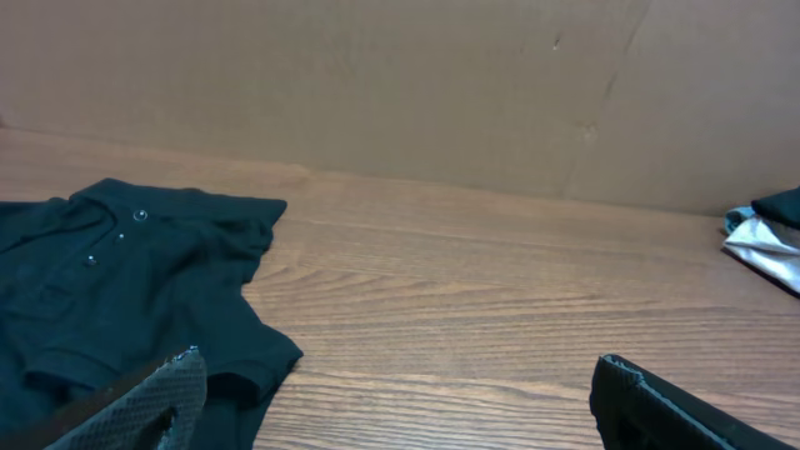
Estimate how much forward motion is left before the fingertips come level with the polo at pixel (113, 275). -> 0.198m
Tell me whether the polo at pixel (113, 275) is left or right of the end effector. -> Left
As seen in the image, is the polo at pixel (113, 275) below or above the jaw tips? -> Above
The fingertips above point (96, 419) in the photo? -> Yes
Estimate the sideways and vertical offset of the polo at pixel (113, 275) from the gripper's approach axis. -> Left 0.229m, then down 0.103m
